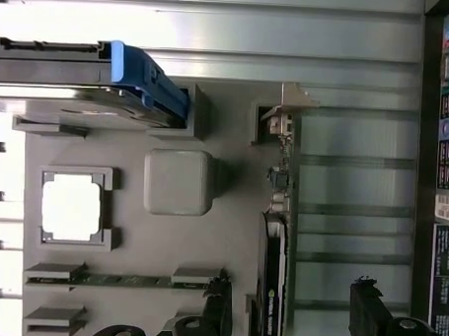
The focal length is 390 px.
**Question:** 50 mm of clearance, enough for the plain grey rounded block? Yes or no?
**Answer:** yes

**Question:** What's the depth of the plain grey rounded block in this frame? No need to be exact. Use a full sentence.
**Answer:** The scene depth at the plain grey rounded block is 169 mm.

